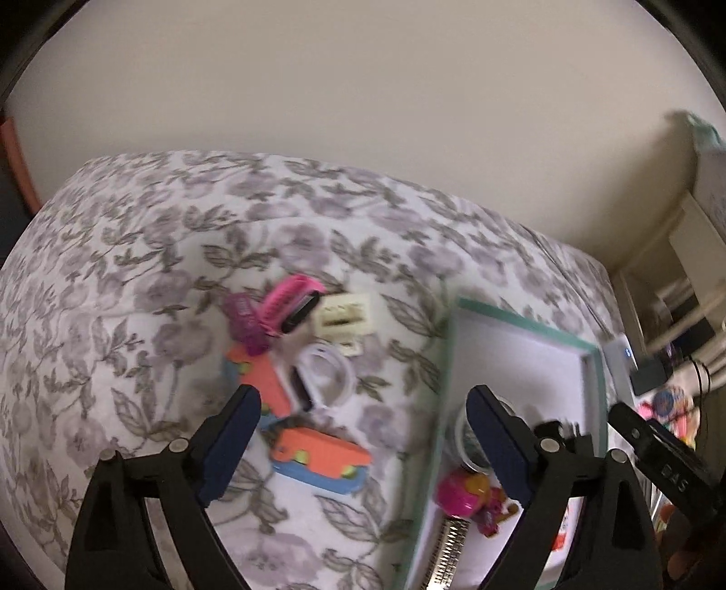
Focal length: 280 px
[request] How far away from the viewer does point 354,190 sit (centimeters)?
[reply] 36.4 cm
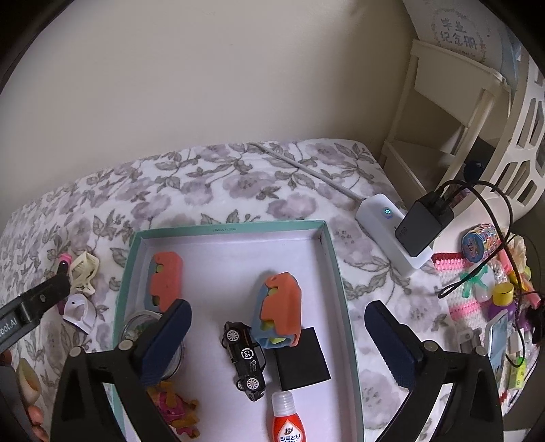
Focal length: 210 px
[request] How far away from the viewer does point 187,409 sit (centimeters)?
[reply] 13.4 cm
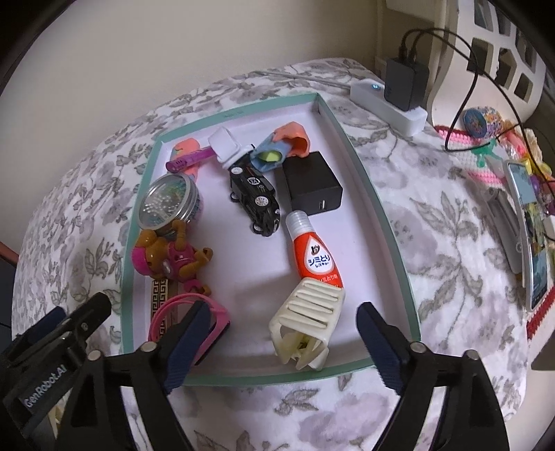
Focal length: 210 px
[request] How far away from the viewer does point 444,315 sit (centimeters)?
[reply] 13.4 cm
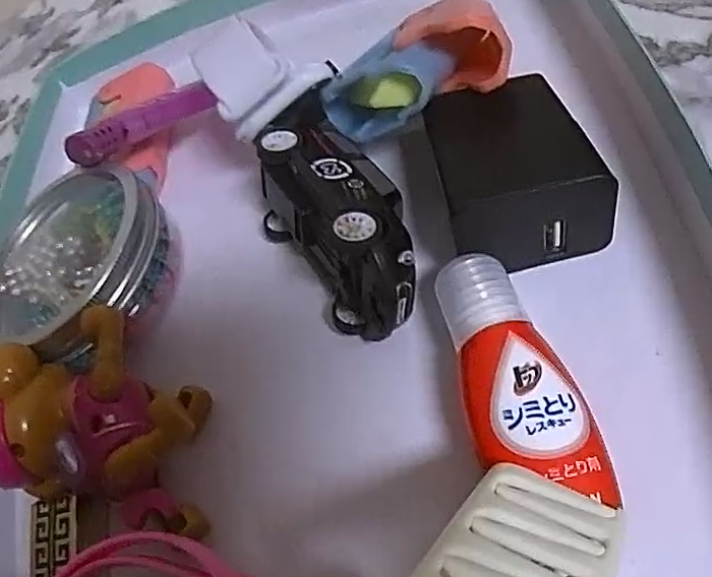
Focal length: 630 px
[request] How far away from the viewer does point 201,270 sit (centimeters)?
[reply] 20.3 cm
